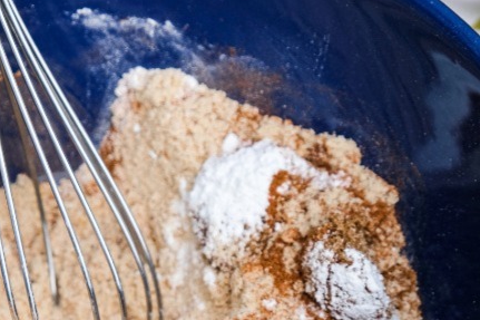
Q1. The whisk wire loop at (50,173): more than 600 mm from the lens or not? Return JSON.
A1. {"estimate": false}

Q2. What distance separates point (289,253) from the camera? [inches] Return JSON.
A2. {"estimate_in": 19.4}

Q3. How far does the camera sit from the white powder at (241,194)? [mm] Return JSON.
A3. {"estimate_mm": 498}

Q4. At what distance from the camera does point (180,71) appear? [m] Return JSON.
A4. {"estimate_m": 0.522}

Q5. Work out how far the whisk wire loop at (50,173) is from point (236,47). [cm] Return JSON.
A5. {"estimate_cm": 7.2}

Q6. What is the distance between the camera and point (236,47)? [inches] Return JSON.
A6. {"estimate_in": 20.2}

